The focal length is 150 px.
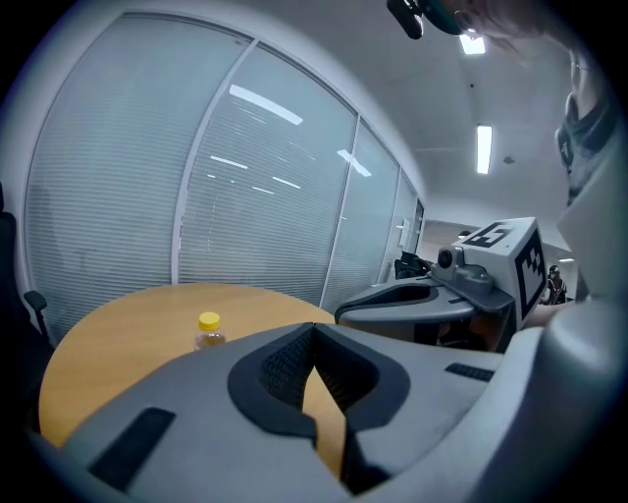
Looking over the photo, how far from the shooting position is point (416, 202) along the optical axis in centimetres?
259.4

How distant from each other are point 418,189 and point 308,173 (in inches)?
107.26

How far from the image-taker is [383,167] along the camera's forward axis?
1548 millimetres

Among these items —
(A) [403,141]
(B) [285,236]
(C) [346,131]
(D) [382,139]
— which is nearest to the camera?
(B) [285,236]

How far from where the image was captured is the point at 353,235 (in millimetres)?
1413

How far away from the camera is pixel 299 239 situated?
3.405 feet

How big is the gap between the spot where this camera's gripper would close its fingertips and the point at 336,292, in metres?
1.387

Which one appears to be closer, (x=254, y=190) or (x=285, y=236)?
(x=254, y=190)

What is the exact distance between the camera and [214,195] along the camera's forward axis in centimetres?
64.7

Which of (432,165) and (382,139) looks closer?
(382,139)

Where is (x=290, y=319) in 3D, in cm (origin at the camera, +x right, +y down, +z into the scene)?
(-9.5, 28.4, 58.2)

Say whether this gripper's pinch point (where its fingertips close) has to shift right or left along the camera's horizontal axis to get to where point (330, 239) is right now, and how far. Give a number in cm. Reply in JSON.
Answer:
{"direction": "right", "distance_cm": 13.0}

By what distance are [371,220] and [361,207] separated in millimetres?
252

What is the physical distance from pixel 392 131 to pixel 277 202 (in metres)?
1.985

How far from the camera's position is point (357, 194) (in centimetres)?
132.6

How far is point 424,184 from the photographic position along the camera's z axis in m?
2.730

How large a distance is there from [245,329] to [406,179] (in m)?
2.820

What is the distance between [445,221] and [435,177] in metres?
1.081

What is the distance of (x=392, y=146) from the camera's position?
5.311 feet

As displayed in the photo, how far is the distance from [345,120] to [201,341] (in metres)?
1.661

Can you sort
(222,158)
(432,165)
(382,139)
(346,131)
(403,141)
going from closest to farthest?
1. (222,158)
2. (346,131)
3. (382,139)
4. (403,141)
5. (432,165)

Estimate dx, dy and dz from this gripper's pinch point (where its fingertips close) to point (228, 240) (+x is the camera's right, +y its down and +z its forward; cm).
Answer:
(-47.4, -11.7, 63.3)

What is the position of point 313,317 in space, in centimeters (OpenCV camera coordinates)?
(-0.1, 29.8, 63.5)

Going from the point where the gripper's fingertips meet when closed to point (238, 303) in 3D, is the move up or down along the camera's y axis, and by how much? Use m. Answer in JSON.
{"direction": "down", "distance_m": 0.177}

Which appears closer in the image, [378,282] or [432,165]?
[378,282]

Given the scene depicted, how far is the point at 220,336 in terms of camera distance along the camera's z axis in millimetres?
241

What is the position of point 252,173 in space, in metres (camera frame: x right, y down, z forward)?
(-0.341, -0.439, 0.740)
